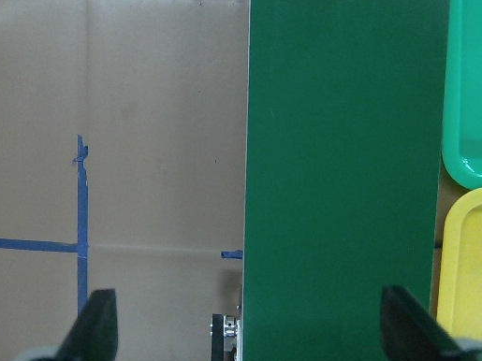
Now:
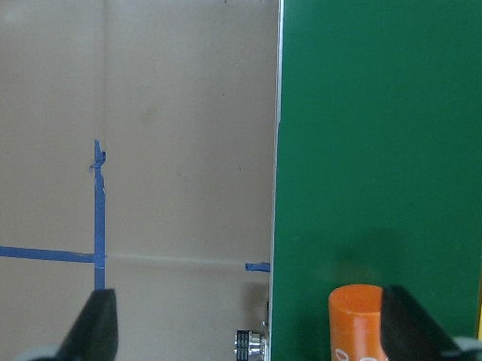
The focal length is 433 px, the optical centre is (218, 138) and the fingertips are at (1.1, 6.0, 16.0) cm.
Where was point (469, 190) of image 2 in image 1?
[421, 185]
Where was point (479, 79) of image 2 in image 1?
[428, 82]
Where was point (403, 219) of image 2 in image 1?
[363, 211]
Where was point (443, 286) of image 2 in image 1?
[400, 269]
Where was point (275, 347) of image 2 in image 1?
[247, 337]
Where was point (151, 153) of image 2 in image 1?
[131, 147]
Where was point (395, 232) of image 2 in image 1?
[355, 223]
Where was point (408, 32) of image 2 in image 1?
[363, 38]
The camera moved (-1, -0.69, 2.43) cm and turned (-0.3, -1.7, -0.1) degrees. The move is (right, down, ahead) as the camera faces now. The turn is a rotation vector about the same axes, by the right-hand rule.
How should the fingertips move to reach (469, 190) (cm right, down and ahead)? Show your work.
In image 1: (421, 185)
Lens distortion: small
Without the rotation = (421, 185) rotated by (0.3, 1.7, 0.1) degrees = (437, 184)
Parallax in x = 437 − 469 = -32 px
Pixels from centre = 437 − 218 = 219 px
Depth = (focal length × move right − pixels from centre × move ahead) ÷ parallax = (433 × (-1) − 219 × 2.43) ÷ (-32) = (-433 − 532.17) ÷ (-32) = -965.17 ÷ (-32) = 30.2 cm
Right of the camera = (x − centre x) × depth ÷ focal length = (469 − 218) × 30.2 ÷ 433 = 17.5 cm
Down from the camera = (y − centre y) × depth ÷ focal length = (190 − 138) × 30.2 ÷ 433 = 3.6 cm
Offset = (right, down, depth) − fingertips = (17.5, 3.6, 30.2) − (1.1, 6.0, 16.0) = (16.4, -2.4, 14.2) cm
Between the fingers? no
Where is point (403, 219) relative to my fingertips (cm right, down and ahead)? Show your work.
In image 1: (363, 211)
Lens distortion: small
Without the rotation = (363, 211) rotated by (0.3, 1.7, 0.1) degrees = (377, 210)
Parallax in x = 377 − 403 = -26 px
Pixels from centre = 377 − 218 = 159 px
Depth = (focal length × move right − pixels from centre × move ahead) ÷ parallax = (433 × (-1) − 159 × 2.43) ÷ (-26) = (-433 − 386.37) ÷ (-26) = -819.37 ÷ (-26) = 31.5 cm
Right of the camera = (x − centre x) × depth ÷ focal length = (403 − 218) × 31.5 ÷ 433 = 13.5 cm
Down from the camera = (y − centre y) × depth ÷ focal length = (219 − 138) × 31.5 ÷ 433 = 5.9 cm
Offset = (right, down, depth) − fingertips = (13.5, 5.9, 31.5) − (1.1, 6.0, 16.0) = (12.4, -0.1, 15.5) cm
Between the fingers? no
